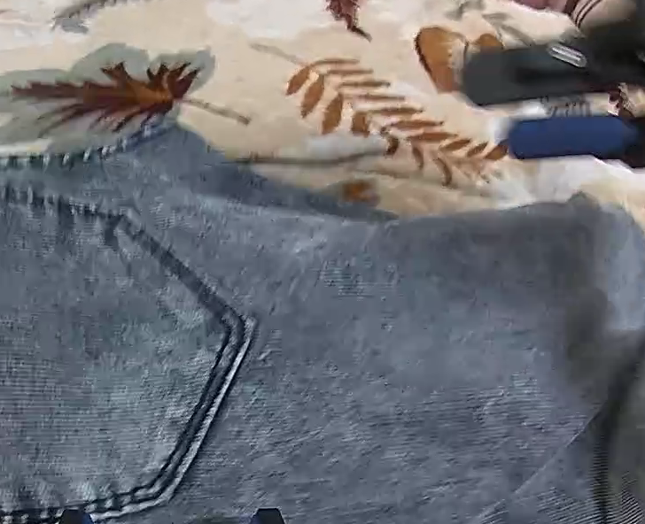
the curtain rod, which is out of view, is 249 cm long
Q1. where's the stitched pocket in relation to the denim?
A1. the stitched pocket is on the denim, over on the left side.

Q2. What's the distance from my viewpoint to point (x=225, y=212)? Use cm.
A2. 20

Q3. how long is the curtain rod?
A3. 249 cm

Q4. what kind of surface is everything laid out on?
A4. a cream fabric with a leaf pattern

Q5. Which of the two, the cream blanket located at (x=79, y=34) or point (x=479, y=435), is further from the camera?
A5. cream blanket located at (x=79, y=34)

Q6. How far are point (x=9, y=175) and point (x=225, y=212) from each other? Use cm.
A6. 8

Q7. What is the true 3D distance from the cream blanket located at (x=79, y=34) to point (x=24, y=211)? Use cm.
A7. 23

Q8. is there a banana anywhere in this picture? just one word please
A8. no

